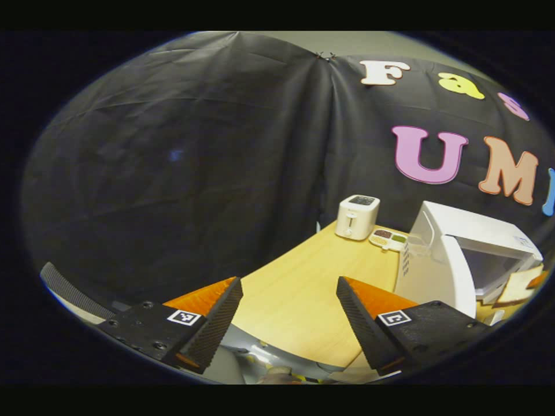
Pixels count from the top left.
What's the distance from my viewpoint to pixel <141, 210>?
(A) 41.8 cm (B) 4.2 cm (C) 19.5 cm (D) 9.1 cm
(A)
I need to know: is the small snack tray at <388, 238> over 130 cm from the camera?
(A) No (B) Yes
(A)
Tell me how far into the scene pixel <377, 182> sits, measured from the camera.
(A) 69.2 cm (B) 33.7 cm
(A)
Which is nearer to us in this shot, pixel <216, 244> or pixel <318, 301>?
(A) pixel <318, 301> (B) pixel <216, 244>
(A)
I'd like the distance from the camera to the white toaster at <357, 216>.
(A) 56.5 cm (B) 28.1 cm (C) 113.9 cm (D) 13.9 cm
(A)
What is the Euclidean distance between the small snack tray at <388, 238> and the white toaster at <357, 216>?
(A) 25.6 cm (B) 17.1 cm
(B)
